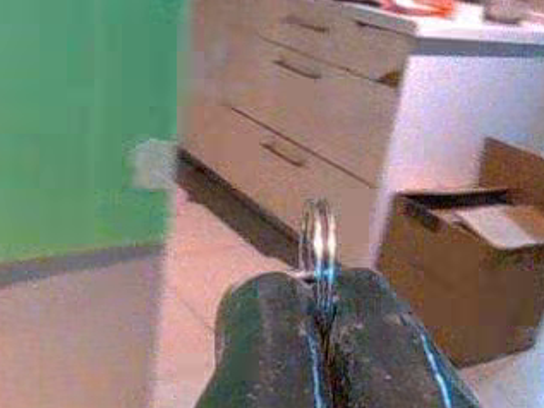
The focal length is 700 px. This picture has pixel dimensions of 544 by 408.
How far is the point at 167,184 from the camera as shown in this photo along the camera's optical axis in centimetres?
61.2

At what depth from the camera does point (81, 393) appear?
0.655 m

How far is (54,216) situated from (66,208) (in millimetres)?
12

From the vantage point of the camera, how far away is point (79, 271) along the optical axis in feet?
1.970

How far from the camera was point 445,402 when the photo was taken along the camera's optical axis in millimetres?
65

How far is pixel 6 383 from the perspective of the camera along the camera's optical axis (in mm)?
605

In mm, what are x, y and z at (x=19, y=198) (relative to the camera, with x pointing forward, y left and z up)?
(543, 197, 4)

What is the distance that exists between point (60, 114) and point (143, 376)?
0.288 m

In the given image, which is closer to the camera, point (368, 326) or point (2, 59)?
point (368, 326)

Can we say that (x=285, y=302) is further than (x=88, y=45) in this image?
No

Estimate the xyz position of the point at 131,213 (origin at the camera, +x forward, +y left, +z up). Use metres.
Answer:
(0.605, 0.123, -0.009)

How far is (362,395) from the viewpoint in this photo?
0.220 ft

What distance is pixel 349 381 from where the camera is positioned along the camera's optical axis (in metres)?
0.070

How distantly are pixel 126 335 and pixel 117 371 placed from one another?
0.138ft

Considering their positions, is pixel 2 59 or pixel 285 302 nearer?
pixel 285 302

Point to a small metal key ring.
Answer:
[318,239]

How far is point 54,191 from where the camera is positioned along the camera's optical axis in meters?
0.556

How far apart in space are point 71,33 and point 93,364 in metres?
0.306
